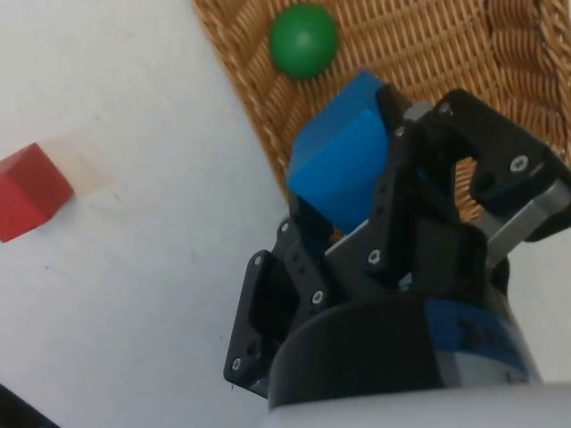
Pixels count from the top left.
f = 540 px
Q: How far into the scene is pixel column 234, row 53, counting from the camera?
[A] 48 cm [B] 32 cm
A: B
Q: I need the actual distance from pixel column 226, row 396 to pixel column 174, row 206, not the on-screen one.
[A] 43 cm [B] 25 cm
A: B
Q: Is it the case that pixel column 15, row 309 is closer to the camera than pixel column 47, row 66?
[A] Yes [B] No
A: B
Q: Let me know the depth of pixel column 174, row 206.
[A] 70 cm [B] 46 cm [C] 107 cm [D] 30 cm
A: B
Q: Compare pixel column 496, row 57 with pixel column 226, row 396: which one is closer to the camera?
[A] pixel column 496, row 57 [B] pixel column 226, row 396
A: A
Q: Depth to pixel column 464, row 206, please.
[A] 37 cm [B] 81 cm
A: A
